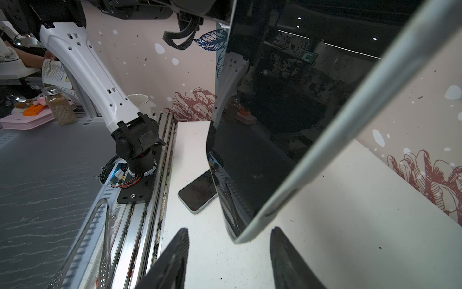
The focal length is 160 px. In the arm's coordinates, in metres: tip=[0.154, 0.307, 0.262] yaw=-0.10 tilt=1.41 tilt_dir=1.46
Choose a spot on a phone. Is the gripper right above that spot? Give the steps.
Phone: pixel (198, 194)
Where the gripper would land: below the image
Offset right in the image ≈ -0.053 m
Offset up in the image ≈ 0.207 m
Image right, in the arm's axes = (cos(yaw), sin(yaw)) = (cos(-0.10), sin(-0.10)) = (0.995, -0.100)
Image up, in the arm's axes = (-sin(yaw), cos(yaw)) = (0.100, 0.995)
Move = offset right × image right + offset up × image up = -0.053 × (0.995, -0.100) + 0.207 × (0.100, 0.995) = (-0.032, 0.211) m
New position = tip + move = (0.154, 0.307) + (-0.032, 0.211) = (0.122, 0.518) m
Distance to move = √((-0.032)² + 0.211²) = 0.213 m
Lined up (within 0.02 m)? 0.213 ≥ 0.02, so no
